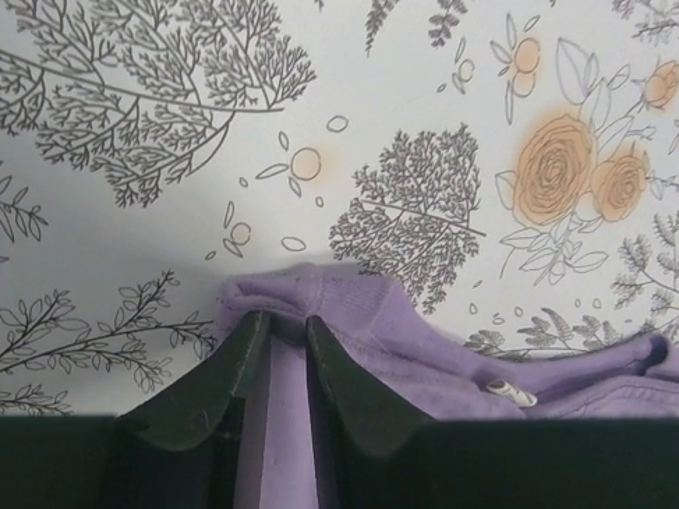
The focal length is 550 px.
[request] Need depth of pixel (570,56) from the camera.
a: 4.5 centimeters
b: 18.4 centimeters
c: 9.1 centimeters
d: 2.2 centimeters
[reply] b
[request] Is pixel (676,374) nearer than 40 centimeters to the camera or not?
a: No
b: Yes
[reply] b
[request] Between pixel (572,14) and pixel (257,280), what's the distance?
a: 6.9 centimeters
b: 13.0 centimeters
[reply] b
